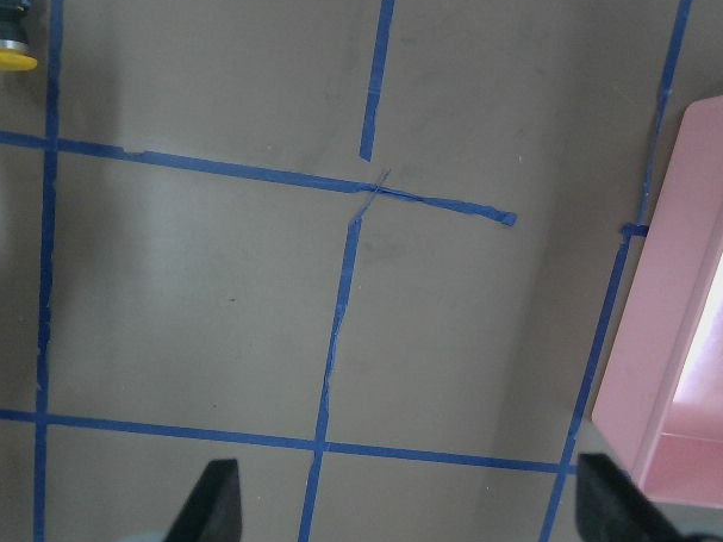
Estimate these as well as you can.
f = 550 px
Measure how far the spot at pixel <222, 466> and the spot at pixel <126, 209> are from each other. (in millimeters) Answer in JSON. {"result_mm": 352}
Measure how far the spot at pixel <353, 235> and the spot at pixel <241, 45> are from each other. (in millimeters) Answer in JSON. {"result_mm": 169}
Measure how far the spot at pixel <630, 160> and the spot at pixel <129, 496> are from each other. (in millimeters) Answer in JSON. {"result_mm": 530}
